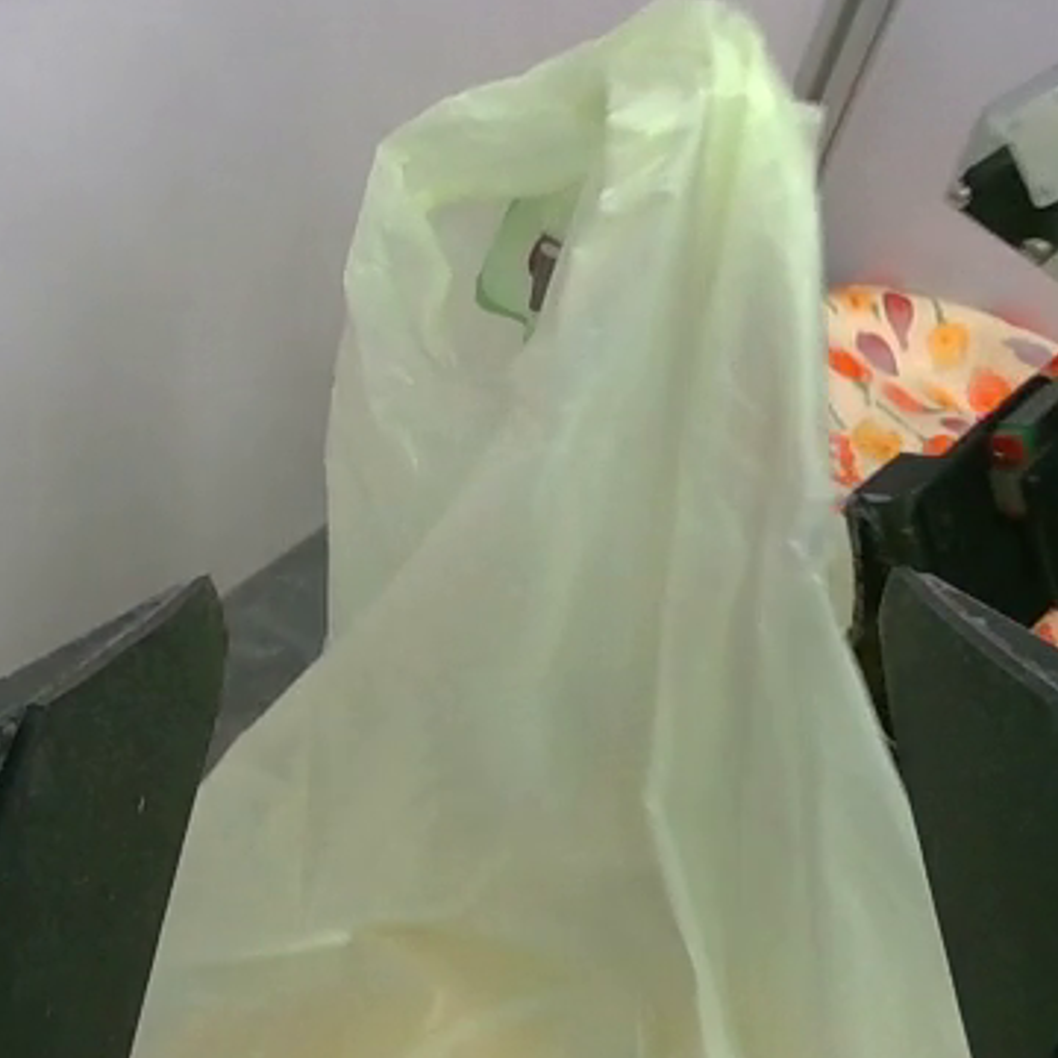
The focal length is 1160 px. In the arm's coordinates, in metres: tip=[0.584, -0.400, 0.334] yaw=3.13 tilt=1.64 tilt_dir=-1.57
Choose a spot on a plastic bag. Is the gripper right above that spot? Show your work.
Plastic bag: pixel (556, 883)
Spot straight below the gripper: (450, 971)
Offset right in the picture ≈ 0.017 m
Offset up in the picture ≈ 0.006 m
Picture right, in the arm's axes = (cos(yaw), sin(yaw)) = (cos(3.13), sin(3.13)) = (-1.000, 0.012)
Picture up, in the arm's axes = (-sin(yaw), cos(yaw)) = (-0.012, -1.000)
Move = offset right · picture right + offset up · picture up = 0.017 · (-1.000, 0.012) + 0.006 · (-0.012, -1.000) = (-0.017, -0.006) m
Goal = tip + move = (0.584, -0.400) + (-0.017, -0.006) = (0.567, -0.406) m
Distance to move = √((-0.017)² + (-0.006)²) = 0.018 m
Lined up (within 0.02 m)? 0.018 < 0.02, so yes
